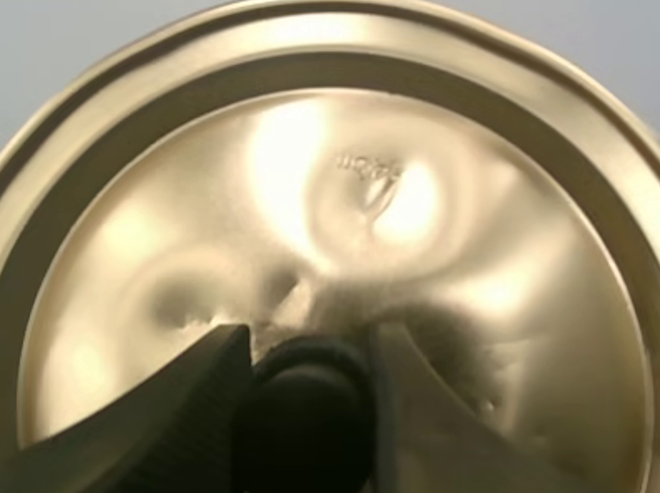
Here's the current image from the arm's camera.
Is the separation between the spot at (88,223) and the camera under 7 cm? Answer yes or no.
no

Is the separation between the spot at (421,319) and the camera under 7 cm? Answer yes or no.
no

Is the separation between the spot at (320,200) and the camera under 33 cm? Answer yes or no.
yes

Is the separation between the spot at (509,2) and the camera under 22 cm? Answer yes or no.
no

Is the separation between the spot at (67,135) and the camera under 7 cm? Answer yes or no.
no

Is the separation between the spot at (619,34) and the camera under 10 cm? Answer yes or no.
no

